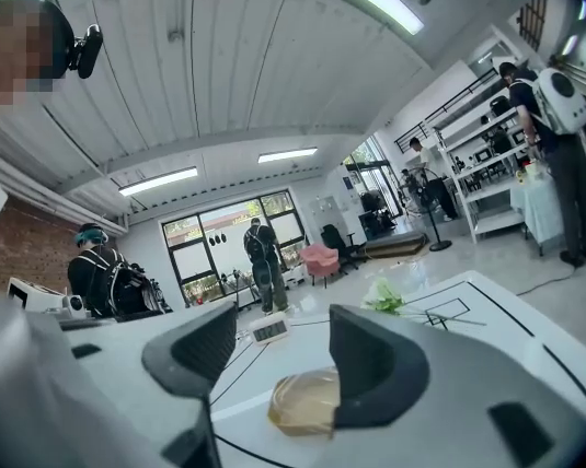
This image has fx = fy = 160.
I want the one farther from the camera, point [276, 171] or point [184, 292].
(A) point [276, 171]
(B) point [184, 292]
A

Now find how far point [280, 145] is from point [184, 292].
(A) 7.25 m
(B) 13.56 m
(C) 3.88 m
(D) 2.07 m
C

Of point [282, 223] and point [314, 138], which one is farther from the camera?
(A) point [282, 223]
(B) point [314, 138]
A

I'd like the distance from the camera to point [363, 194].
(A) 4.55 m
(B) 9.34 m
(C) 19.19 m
A

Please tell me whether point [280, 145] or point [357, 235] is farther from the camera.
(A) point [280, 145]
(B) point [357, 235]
B

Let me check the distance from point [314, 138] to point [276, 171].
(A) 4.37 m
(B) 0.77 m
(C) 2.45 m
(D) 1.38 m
D

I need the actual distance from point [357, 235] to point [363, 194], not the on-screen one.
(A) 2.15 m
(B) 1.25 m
B

